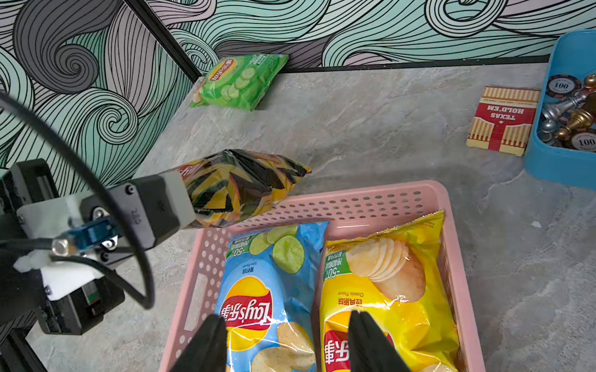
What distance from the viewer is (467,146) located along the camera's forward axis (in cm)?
42.4

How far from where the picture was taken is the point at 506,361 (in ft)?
1.03

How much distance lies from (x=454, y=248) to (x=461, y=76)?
314 mm

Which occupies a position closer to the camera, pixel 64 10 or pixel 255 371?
pixel 255 371

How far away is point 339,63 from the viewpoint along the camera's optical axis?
63.8 centimetres

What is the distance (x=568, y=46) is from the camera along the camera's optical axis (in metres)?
0.39

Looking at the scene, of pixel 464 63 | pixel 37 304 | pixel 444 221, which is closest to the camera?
pixel 37 304

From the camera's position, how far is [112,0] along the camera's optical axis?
2.149 ft

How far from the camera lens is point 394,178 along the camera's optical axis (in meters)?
0.44

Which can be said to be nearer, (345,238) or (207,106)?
(345,238)

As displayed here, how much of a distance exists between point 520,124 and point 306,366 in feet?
1.28

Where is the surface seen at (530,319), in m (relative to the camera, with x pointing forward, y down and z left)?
(0.320, 0.126, -0.237)

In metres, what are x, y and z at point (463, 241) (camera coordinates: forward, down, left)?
(0.374, 0.062, -0.203)

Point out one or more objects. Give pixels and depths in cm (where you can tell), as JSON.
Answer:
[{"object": "small red card box", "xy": [503, 119], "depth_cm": 40.3}, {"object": "black-and-yellow foil chip bag", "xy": [240, 186]}]

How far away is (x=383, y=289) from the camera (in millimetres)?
304

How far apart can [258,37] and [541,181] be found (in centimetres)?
59.1

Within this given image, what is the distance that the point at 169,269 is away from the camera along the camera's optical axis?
51.6 centimetres

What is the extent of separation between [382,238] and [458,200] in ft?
0.46
